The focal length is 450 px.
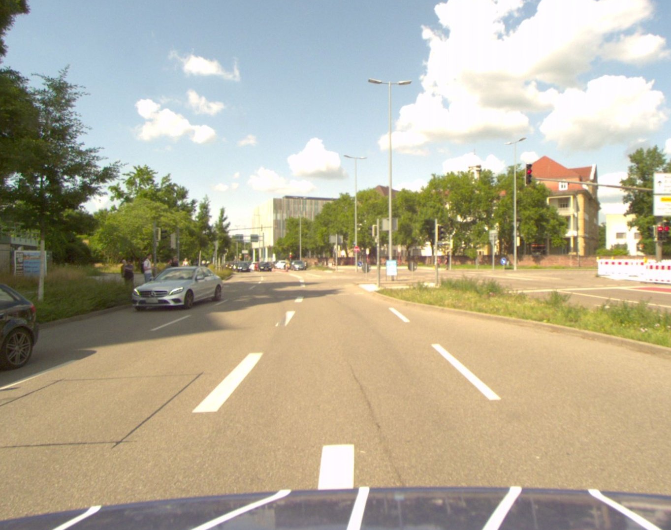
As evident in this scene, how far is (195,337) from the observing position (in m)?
10.4

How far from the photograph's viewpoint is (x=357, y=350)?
8.07 m

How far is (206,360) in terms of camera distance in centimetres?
790

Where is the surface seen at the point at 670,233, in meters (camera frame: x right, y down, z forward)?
(56.42, -5.32, 71.32)

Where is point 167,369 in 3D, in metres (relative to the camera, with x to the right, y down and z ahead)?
(-2.67, 1.68, 7.43)

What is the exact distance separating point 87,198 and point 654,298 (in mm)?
19167

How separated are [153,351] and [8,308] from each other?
2.46m

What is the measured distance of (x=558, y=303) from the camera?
11.5m

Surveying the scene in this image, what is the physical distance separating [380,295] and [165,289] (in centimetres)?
814

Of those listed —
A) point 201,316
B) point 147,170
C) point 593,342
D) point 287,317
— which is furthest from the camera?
point 147,170

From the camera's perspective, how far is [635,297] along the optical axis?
15.7 metres

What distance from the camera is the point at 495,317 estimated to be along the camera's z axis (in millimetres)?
10762

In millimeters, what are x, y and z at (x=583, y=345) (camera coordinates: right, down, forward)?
(4410, 1412, 7605)

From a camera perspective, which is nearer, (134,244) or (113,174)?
(113,174)

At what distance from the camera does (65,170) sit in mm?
13012

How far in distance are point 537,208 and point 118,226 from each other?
64.2 meters

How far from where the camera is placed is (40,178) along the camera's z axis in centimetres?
1268

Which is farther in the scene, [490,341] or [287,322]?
[287,322]

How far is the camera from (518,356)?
7.06 meters

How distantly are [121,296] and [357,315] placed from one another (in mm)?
8709

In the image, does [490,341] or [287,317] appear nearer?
[490,341]

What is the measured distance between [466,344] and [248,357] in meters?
3.98

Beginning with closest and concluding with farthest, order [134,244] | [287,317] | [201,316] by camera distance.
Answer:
[287,317], [201,316], [134,244]
